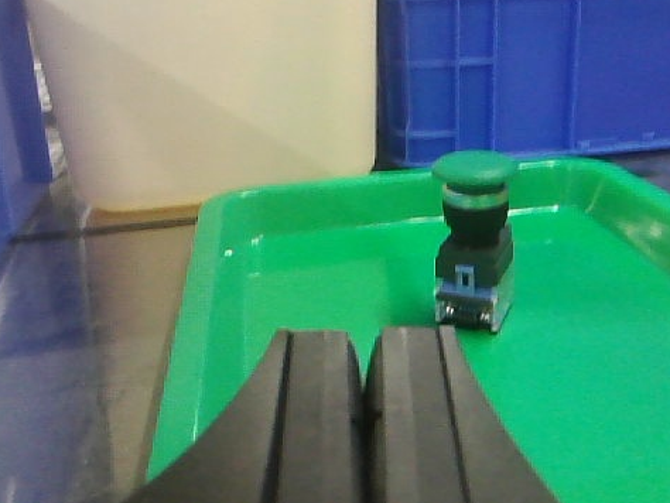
> Estimate the true distance between the green-capped button near (474, 238) and the cream tub near (197, 33). Measure in centimetres. Tell me briefly.
It's about 24.5 cm.
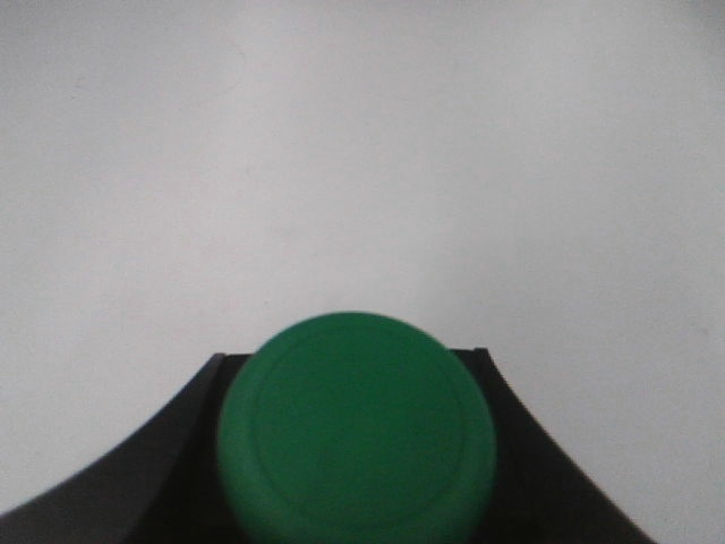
> Estimate the true distance between the green mushroom-capped push-button switch near (356, 431) and the bare white tabletop near (364, 170). Measure in centimetres. Tell me briefly.
It's about 14.0 cm.
